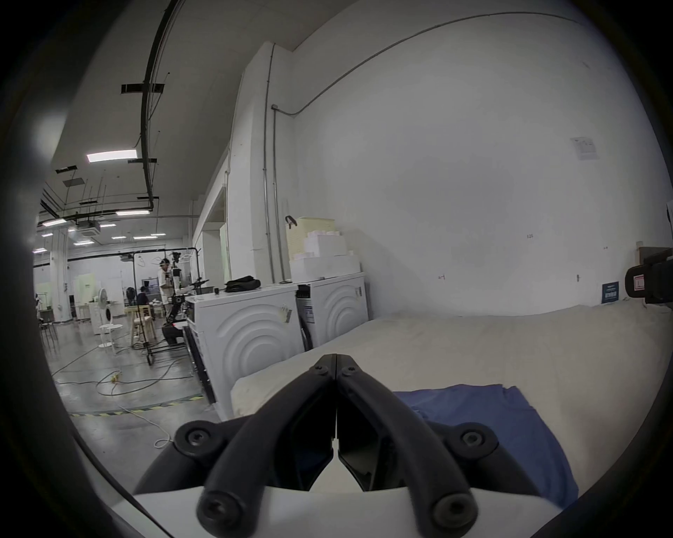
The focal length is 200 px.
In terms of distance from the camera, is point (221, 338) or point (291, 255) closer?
point (221, 338)

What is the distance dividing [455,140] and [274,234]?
1.871m

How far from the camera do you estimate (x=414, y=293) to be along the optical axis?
142.4 centimetres

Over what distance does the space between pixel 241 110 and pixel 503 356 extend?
389.0 centimetres

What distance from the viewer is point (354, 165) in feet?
5.548

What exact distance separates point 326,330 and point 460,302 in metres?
0.925

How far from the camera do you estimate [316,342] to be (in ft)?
3.871

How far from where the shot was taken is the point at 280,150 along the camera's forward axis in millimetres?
2125

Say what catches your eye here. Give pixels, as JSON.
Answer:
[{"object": "shirt", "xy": [522, 436]}]

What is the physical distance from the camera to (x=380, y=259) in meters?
1.613

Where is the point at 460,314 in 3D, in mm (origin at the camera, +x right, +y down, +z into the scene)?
(851, 311, 1178)

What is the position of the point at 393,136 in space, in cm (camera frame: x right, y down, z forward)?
(47.0, -112.2, 138.2)

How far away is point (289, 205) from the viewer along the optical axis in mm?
2174

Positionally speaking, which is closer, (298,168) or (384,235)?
(384,235)

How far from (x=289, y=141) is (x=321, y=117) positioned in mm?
544

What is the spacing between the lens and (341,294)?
1373 millimetres

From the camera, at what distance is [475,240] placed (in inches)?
42.51
